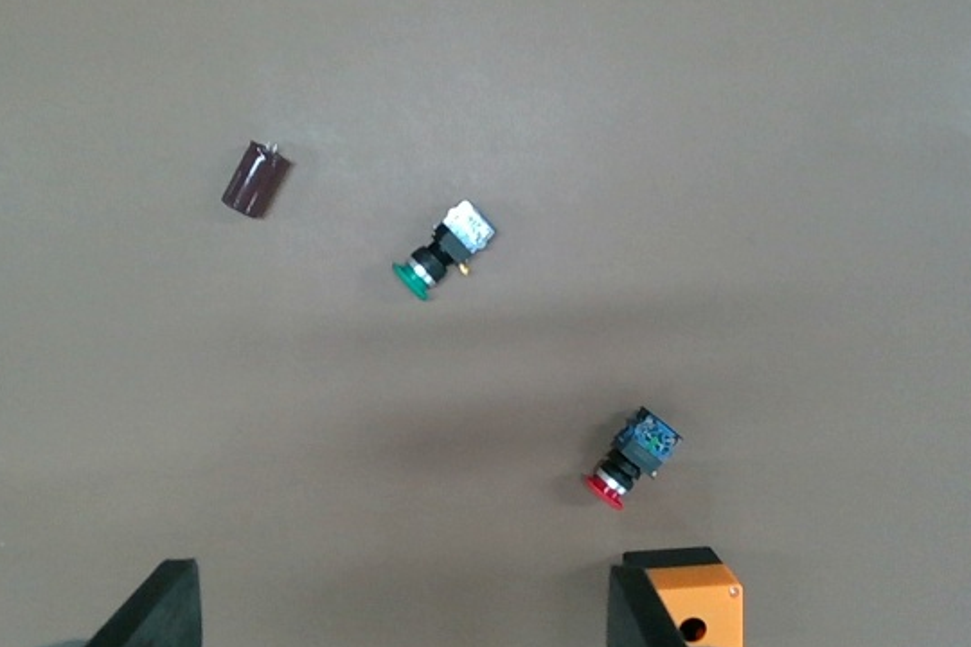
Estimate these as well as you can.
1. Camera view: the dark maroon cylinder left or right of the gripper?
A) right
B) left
B) left
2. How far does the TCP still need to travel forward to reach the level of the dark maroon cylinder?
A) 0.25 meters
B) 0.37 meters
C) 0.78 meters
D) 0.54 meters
B) 0.37 meters
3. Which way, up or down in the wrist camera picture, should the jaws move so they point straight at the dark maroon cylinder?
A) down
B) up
B) up
